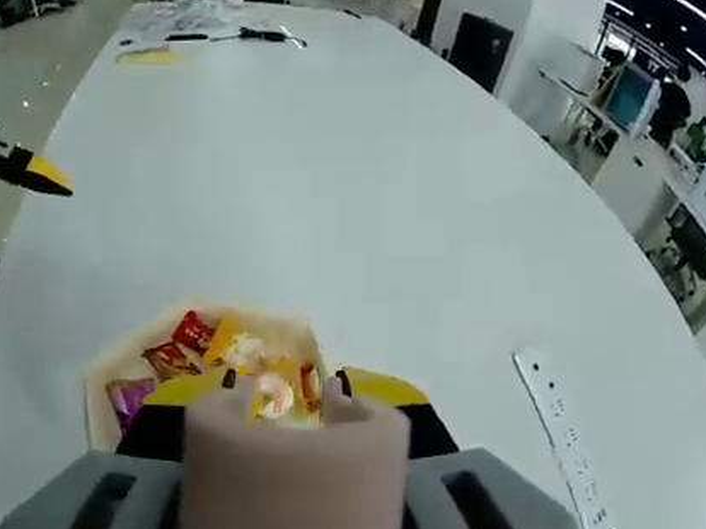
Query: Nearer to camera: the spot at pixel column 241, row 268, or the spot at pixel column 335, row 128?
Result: the spot at pixel column 241, row 268
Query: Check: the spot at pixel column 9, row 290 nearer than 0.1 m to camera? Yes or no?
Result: no
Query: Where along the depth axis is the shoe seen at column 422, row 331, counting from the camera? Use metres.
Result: No shoe in view, so I can't say.
